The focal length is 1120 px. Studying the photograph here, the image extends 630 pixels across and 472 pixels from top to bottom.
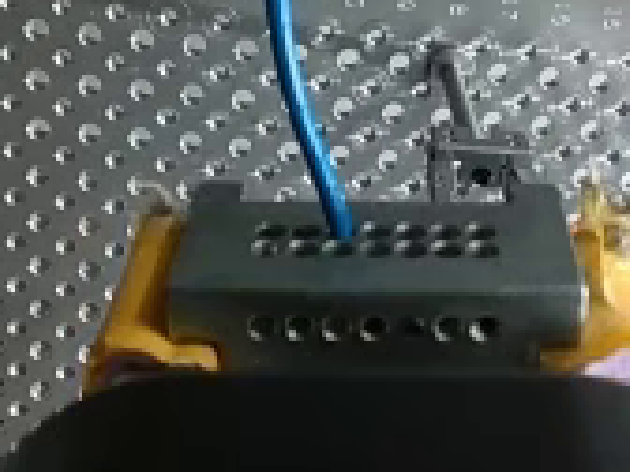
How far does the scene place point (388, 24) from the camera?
0.428 meters

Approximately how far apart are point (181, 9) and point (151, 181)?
0.073 meters

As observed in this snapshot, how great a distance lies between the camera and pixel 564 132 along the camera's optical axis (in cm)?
44.3

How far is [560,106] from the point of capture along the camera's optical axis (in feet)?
1.438

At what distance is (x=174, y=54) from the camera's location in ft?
1.428

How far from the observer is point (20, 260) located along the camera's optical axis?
18.68 inches

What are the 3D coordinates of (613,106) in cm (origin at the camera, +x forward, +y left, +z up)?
(43.9, -11.8, 5.1)

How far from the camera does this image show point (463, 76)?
1.418 ft

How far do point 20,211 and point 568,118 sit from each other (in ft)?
0.738

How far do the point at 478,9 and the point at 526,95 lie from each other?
0.133 ft

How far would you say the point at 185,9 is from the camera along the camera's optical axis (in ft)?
1.404

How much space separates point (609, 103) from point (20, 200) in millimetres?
241

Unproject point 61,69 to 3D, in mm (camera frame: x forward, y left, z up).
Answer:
(440, 98, 65)

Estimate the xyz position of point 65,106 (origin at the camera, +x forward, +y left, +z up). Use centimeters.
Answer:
(45.0, 9.9, 5.2)

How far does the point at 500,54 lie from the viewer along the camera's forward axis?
0.431 meters

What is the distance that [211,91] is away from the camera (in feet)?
1.446
